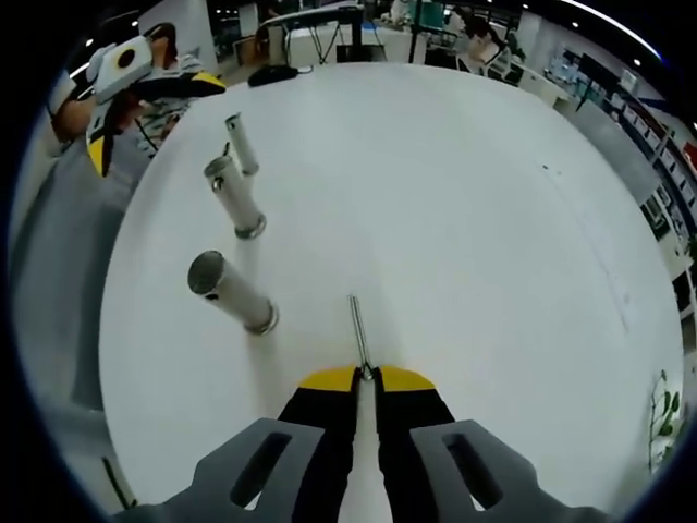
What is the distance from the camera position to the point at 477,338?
0.430 feet

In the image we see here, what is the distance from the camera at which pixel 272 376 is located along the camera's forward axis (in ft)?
0.39

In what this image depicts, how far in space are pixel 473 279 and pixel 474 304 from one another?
19mm

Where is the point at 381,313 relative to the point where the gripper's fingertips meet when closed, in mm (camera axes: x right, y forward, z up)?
(9, 13, 33)

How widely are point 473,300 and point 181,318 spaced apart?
8.20 inches

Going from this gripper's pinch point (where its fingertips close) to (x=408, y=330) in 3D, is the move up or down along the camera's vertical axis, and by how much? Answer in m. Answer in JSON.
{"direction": "up", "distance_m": 0.023}

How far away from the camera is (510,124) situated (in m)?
0.29

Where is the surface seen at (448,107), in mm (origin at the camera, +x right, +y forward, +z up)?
(142, 290, 257)

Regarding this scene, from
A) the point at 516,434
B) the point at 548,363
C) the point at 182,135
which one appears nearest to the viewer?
the point at 516,434

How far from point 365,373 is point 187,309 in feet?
0.43

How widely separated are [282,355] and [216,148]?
26.3 centimetres

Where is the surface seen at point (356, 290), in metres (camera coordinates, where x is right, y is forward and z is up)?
(-0.002, 0.145, -0.015)

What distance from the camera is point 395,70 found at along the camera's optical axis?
1.276ft

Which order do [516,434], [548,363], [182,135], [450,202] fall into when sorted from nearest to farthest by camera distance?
[516,434]
[548,363]
[450,202]
[182,135]

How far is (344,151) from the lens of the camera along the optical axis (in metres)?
0.21

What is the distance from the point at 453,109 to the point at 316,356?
1.266 feet

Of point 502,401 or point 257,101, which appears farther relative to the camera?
point 257,101

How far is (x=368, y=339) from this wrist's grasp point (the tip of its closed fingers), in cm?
2.0

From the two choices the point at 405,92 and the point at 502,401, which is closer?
the point at 502,401

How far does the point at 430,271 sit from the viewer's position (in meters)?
0.15

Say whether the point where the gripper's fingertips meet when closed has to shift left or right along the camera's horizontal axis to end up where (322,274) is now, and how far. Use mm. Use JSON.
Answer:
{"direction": "left", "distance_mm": 28}

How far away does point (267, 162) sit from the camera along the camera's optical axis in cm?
20.3

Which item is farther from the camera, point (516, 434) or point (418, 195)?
point (418, 195)

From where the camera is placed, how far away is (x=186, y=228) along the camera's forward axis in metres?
0.17

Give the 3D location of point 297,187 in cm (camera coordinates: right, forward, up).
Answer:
(-5.3, 18.5, 6.7)

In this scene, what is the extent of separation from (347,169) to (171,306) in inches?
7.51

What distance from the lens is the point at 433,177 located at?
7.79 inches
